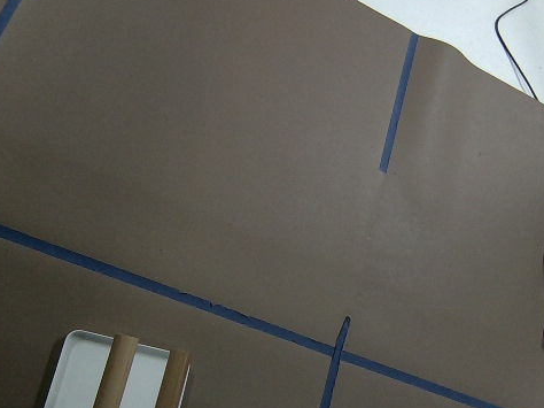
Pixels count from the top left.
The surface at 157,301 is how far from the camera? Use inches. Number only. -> 18.5
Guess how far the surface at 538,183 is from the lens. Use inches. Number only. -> 26.6
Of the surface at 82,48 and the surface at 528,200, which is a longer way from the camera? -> surface at 528,200
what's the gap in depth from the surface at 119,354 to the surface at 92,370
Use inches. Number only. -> 4.6
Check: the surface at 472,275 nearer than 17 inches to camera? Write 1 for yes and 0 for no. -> 0
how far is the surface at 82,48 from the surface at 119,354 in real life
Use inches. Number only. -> 12.4
